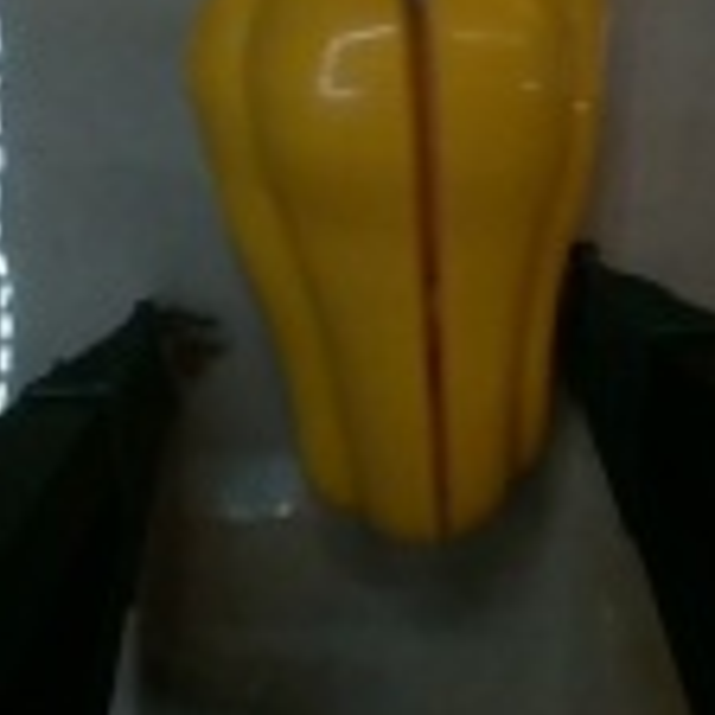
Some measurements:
The depth of the spot at pixel <105, 226> is 150 millimetres.
The depth of the spot at pixel <35, 15> is 146 millimetres.
The depth of the spot at pixel <322, 641> is 155 millimetres.
The depth of the spot at pixel <577, 558> is 154 millimetres.
The depth of the spot at pixel <3, 47> is 147 millimetres.
